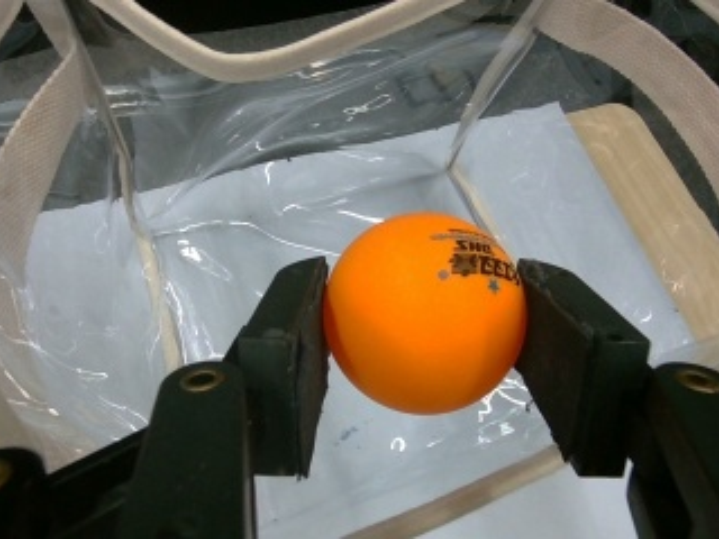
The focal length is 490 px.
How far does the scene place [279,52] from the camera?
149mm

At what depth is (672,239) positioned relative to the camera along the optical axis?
39.9 centimetres

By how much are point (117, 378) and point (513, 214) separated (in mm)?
297

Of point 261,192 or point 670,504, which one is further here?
point 261,192

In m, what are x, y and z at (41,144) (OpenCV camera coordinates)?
(-0.110, -0.043, 0.173)

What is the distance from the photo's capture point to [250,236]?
345 millimetres

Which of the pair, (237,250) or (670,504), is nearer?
(670,504)

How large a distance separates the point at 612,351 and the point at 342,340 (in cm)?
4.3

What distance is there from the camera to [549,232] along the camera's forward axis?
37.3cm

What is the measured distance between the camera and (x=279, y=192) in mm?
359

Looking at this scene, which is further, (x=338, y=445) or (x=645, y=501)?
(x=338, y=445)

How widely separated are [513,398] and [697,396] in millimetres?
274

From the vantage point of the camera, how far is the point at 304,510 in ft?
0.929

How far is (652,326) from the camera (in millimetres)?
352

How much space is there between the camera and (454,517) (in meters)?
0.097

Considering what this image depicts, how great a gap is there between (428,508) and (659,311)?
337 millimetres

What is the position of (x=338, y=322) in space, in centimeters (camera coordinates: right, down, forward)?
(-0.4, 0.9, 8.7)

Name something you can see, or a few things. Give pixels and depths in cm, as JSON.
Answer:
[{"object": "orange ball", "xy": [423, 311], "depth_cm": 7.8}]
